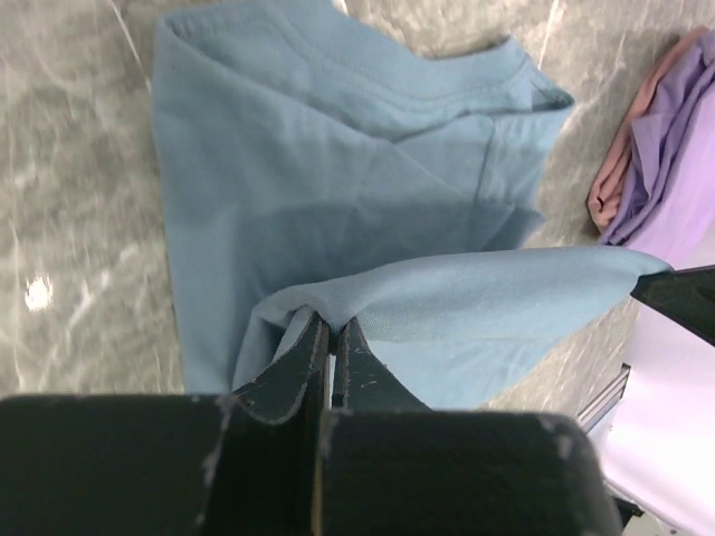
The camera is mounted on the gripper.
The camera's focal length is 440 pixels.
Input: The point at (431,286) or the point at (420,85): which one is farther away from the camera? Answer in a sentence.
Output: Depth comparison of the point at (431,286) and the point at (420,85): the farther is the point at (420,85).
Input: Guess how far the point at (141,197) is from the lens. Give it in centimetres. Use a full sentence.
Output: The camera's distance to the point at (141,197) comes out to 17.8 centimetres.
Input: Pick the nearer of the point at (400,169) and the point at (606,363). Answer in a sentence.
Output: Of the two, the point at (400,169) and the point at (606,363), the one nearest the camera is the point at (400,169).
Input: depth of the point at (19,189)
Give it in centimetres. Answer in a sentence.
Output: The distance from the camera to the point at (19,189) is 15.2 centimetres.
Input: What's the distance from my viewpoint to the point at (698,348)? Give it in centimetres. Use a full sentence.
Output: The camera's distance to the point at (698,348) comes out to 66.4 centimetres.
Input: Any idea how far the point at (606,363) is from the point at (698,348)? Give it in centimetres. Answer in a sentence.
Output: The actual distance between the point at (606,363) and the point at (698,348) is close to 13.8 centimetres.
